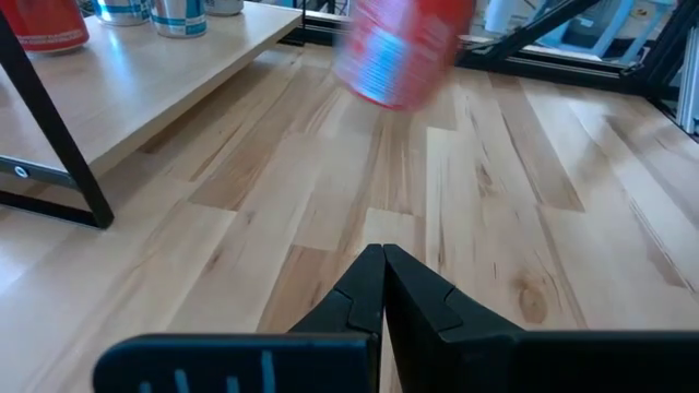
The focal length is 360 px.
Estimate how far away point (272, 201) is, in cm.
26.1
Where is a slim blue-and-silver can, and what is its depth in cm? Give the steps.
Position in the image: (178, 16)
Edge pixels: (151, 19), (205, 19)
Span in the image = 205 - 151 = 54 px
Real span ≈ 5.4 cm
Depth = focal length * real span / span in the image = 360 * 5.4 / 54 = 36.0 cm
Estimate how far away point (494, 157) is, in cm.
34.2
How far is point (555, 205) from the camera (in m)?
0.293
